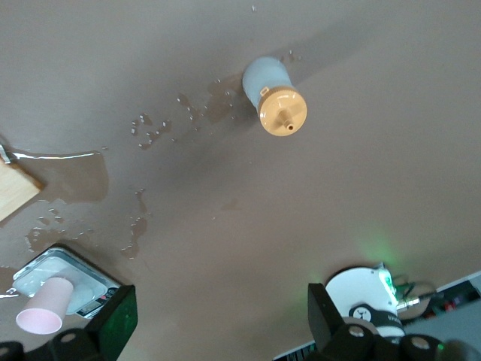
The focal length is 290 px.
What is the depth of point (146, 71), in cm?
43.6
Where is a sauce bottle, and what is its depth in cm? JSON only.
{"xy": [274, 97], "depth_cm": 31.2}
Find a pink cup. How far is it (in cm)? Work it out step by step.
Position in the image: (45, 305)
Endpoints: (33, 295), (63, 319)
Span in the image = √((63 - 33)² + (319 - 295)²) = 38 px
True span ≈ 7.5 cm
Distance = focal length × true span / span in the image = 290 × 7.5 / 38 = 57.2 cm
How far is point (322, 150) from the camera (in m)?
0.530
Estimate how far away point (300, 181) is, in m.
0.562
